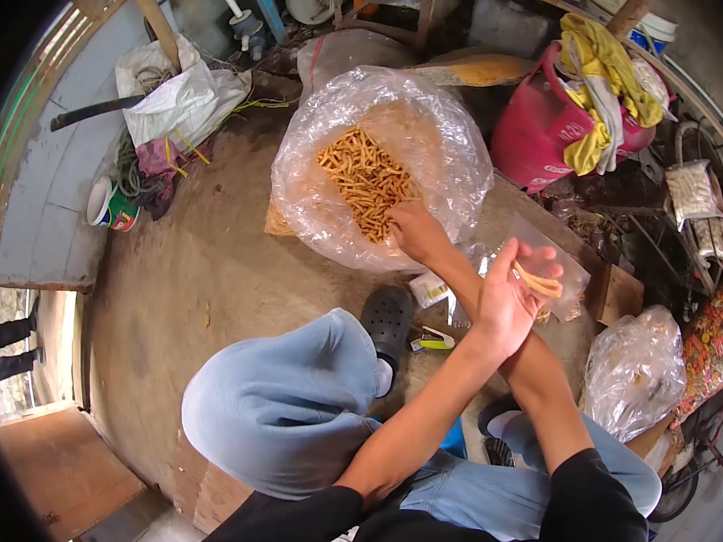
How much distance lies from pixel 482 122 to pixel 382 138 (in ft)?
1.10

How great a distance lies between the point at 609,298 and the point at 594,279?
8.0 centimetres

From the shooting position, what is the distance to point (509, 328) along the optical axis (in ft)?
0.84

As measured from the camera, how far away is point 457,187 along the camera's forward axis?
0.45 metres

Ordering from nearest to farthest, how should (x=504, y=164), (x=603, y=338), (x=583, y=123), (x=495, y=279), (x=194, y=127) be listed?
1. (x=495, y=279)
2. (x=583, y=123)
3. (x=603, y=338)
4. (x=504, y=164)
5. (x=194, y=127)

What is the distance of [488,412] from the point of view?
0.60 m

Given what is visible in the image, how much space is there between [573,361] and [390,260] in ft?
2.11

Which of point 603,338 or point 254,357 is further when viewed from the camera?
point 603,338

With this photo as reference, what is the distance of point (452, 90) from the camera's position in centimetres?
56.0

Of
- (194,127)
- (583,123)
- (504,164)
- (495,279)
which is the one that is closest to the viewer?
(495,279)

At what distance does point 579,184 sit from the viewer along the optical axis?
0.67 m

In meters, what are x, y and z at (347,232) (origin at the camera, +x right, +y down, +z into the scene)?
(-0.023, -0.065, 0.460)

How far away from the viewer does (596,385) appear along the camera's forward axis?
16.14 inches

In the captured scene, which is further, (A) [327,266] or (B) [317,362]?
(A) [327,266]

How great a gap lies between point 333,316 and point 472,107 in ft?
2.08

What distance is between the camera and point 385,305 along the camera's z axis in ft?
2.01

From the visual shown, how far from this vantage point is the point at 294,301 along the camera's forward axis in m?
0.70

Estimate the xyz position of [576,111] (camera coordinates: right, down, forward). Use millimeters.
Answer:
(323, -257, 277)

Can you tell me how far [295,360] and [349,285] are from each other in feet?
1.17

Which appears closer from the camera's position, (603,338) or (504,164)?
(603,338)

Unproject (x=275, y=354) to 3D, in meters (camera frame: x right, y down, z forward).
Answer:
(-0.104, 0.098, 0.309)

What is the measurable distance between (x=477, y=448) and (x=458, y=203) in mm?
646

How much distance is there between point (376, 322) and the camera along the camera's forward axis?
0.61 metres
